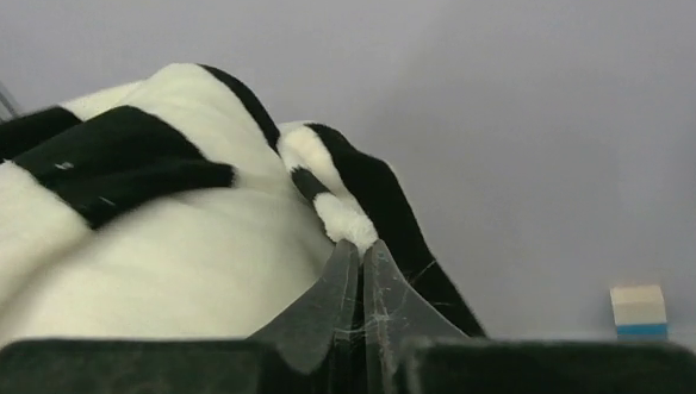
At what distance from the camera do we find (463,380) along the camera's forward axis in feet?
0.106

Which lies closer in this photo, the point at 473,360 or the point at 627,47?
the point at 473,360

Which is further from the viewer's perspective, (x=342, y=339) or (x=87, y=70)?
(x=87, y=70)

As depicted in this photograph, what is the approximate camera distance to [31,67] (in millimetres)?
748

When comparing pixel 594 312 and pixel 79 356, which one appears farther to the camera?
pixel 594 312

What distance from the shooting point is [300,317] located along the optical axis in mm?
89

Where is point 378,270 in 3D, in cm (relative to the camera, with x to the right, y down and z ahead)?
(0.7, 1.6, 11.4)

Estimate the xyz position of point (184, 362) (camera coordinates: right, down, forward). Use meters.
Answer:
(-0.011, 0.011, 0.034)

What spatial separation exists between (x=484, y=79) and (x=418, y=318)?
0.540 metres

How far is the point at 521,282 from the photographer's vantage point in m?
0.752

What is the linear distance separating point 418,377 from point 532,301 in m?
0.797

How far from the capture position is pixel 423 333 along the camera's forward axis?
8.1cm

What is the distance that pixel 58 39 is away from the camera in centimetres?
70.5

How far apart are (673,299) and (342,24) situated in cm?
58.0

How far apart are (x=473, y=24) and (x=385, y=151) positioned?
0.657 ft

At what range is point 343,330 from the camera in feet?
0.273

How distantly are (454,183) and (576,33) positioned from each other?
0.237 meters

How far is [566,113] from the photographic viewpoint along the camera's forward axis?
583 mm

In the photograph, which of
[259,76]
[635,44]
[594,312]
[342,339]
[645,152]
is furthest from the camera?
[594,312]

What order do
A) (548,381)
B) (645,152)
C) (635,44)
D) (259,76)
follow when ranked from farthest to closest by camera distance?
1. (259,76)
2. (645,152)
3. (635,44)
4. (548,381)

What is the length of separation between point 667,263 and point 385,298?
2.318ft

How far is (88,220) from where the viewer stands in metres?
0.187

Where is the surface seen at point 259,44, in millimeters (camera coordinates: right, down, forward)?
(-108, -187, 632)
